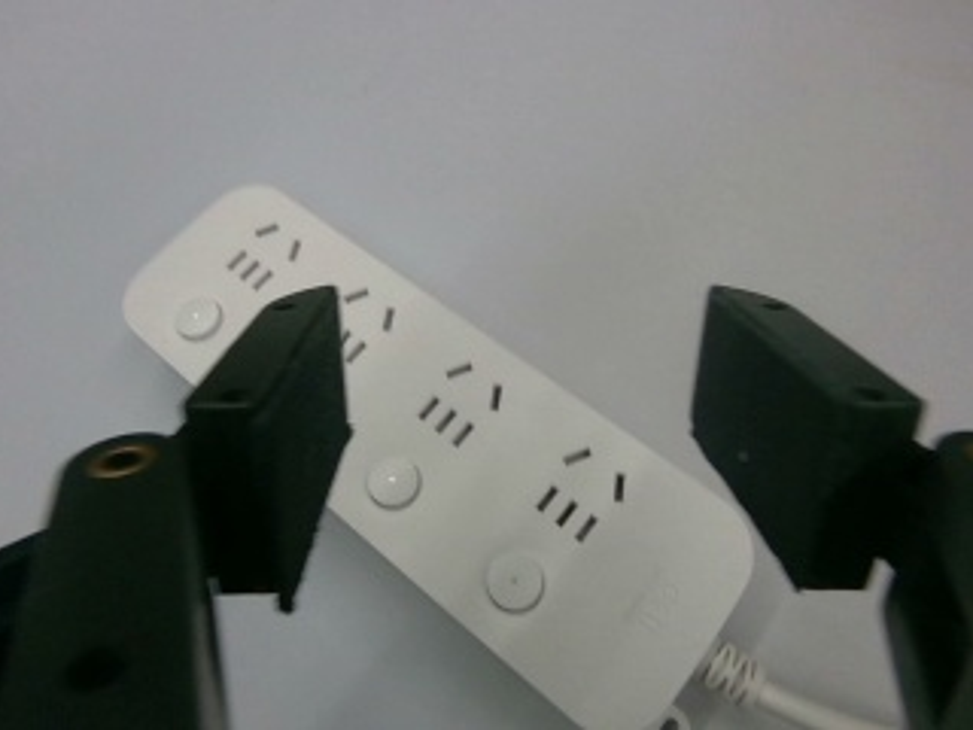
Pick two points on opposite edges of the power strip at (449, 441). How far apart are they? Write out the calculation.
Physical size ≈ 20.1 cm
Opposite edges: (193, 223), (700, 655)
Size in the image = √((700 − 193)² + (655 − 223)²) = 666 px
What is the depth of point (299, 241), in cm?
21.7
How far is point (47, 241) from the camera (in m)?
0.266
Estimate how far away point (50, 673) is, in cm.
4.9
